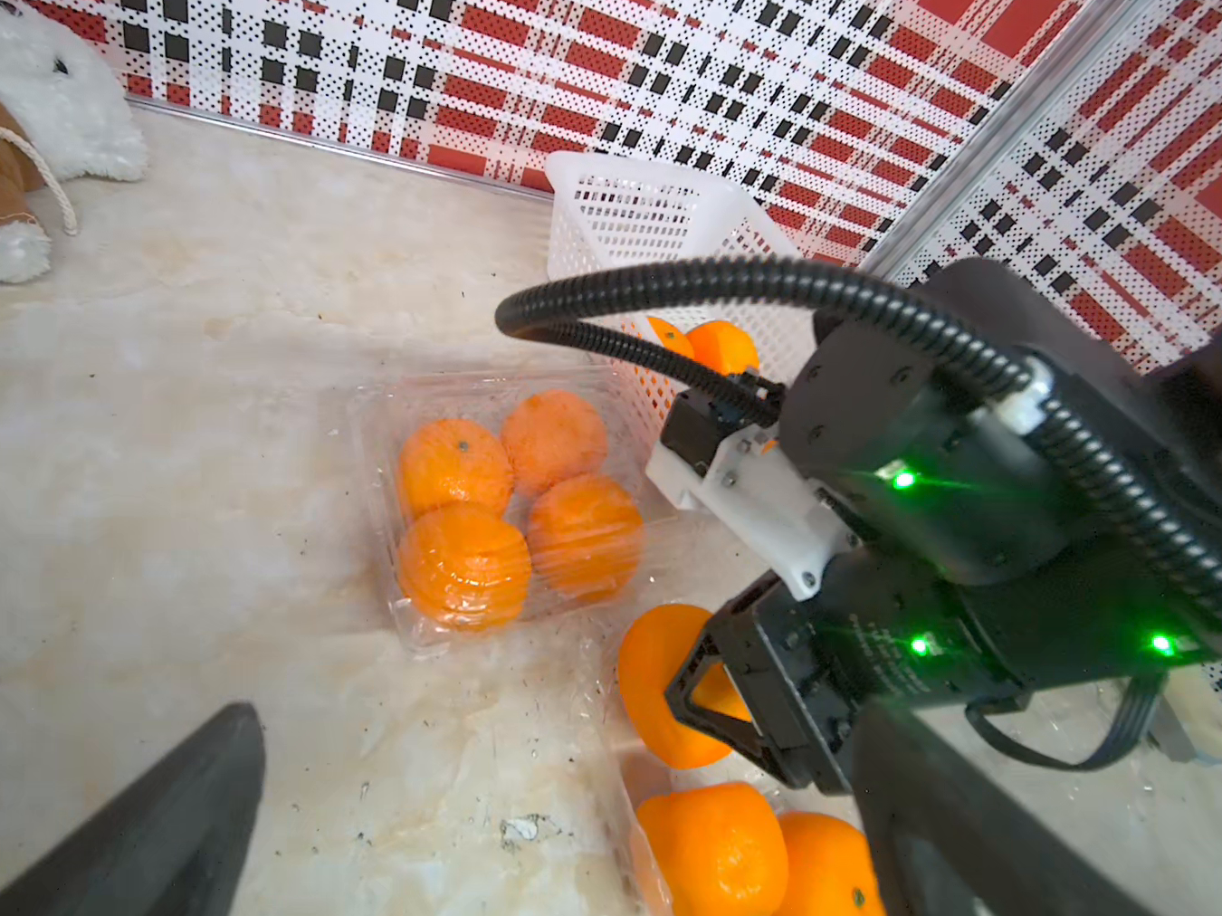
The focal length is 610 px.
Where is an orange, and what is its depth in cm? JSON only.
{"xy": [713, 833], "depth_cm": 28.3}
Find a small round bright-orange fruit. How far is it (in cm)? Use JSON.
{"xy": [557, 436], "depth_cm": 39.8}
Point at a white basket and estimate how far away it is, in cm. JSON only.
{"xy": [634, 210], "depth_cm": 63.1}
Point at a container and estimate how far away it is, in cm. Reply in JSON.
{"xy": [399, 406], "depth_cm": 44.2}
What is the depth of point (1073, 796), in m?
0.47
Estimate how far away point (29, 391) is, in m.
0.35
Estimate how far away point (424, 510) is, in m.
0.35
